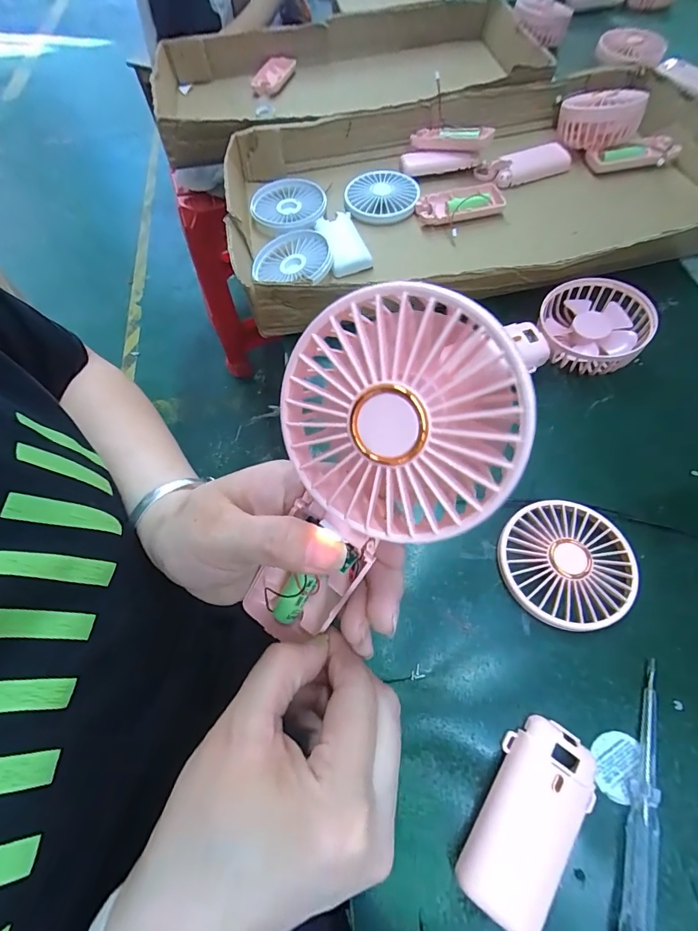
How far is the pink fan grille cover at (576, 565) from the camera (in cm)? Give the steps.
Opposite edges: (498, 565), (637, 565)
Physical size ≈ 9.7 cm
Apparent size = 637 - 498 = 139 px
Focal length ≈ 410 px
Depth = focal length · physical size / apparent size = 410 · 9.7 / 139 = 28.6 cm
